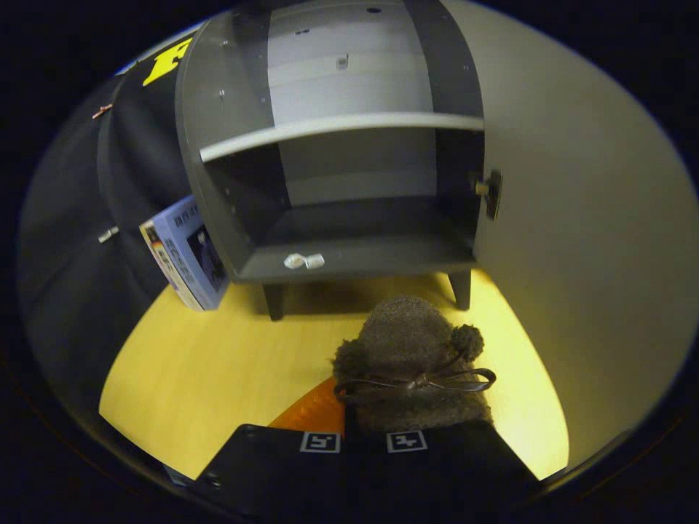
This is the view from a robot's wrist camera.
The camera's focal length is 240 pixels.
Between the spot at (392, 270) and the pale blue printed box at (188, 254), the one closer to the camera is the spot at (392, 270).
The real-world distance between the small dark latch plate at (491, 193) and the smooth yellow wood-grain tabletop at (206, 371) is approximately 52 cm.
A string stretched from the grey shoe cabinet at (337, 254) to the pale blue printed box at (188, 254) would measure 30 cm.
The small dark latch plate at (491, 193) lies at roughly 23 cm from the camera.
